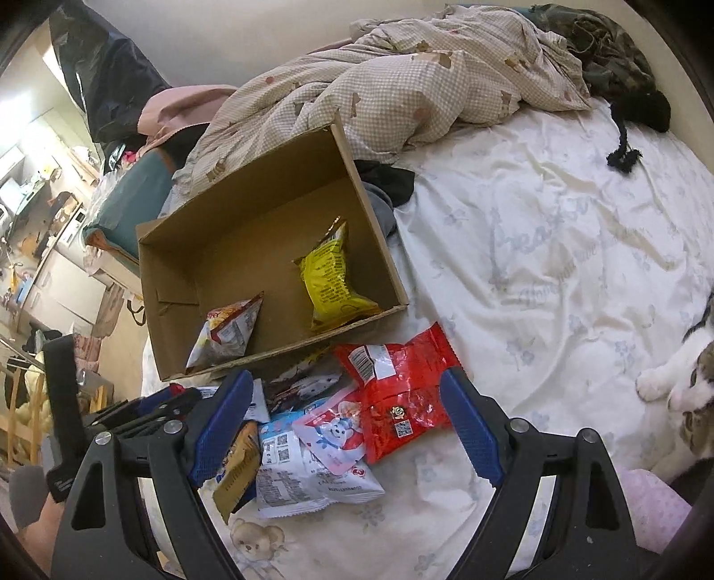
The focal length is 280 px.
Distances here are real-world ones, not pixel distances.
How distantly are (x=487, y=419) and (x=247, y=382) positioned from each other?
9.2 centimetres

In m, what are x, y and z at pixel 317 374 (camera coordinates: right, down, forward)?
(-0.028, 0.076, 0.260)

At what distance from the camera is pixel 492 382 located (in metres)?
0.209

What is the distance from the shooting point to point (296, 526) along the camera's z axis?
0.198 meters

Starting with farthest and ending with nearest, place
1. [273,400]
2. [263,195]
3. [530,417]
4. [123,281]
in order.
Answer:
[123,281], [263,195], [273,400], [530,417]

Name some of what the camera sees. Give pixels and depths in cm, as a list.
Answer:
- big red bag [401,393]: 19.1 cm
- cartoon animal [335,437]: 20.4 cm
- white bed sheet [557,249]: 22.0 cm
- checked quilt [401,89]: 31.7 cm

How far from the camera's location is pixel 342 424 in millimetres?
212

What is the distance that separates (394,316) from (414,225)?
0.403 feet

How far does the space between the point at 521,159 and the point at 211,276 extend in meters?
0.486

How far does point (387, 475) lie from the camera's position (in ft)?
0.671

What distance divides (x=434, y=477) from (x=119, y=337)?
7.012 feet

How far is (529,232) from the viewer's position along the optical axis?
25.0cm

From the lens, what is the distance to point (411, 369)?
203 mm

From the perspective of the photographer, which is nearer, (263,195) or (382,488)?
(382,488)

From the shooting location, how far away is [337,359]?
25.9 cm

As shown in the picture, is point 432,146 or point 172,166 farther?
point 172,166

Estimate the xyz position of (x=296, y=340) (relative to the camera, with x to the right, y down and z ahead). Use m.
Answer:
(-0.057, 0.051, 0.311)

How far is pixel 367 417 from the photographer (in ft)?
0.655
